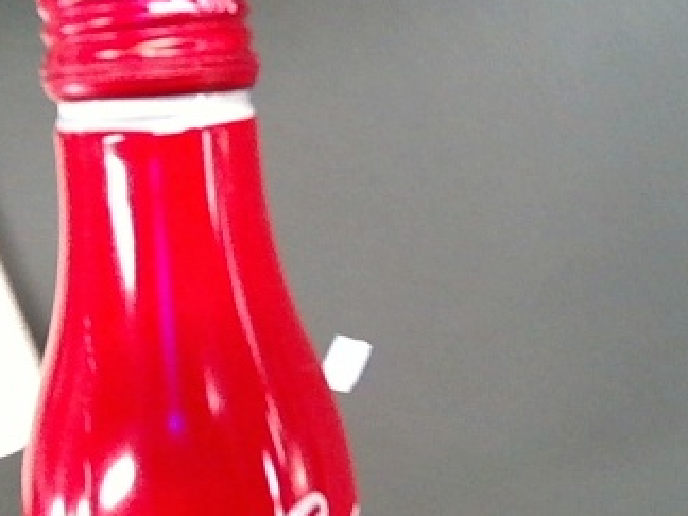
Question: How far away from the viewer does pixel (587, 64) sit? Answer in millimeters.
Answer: Approximately 421 mm

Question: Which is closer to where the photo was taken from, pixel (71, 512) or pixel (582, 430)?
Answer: Pixel (71, 512)

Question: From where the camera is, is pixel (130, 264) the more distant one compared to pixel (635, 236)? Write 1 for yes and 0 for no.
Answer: 0

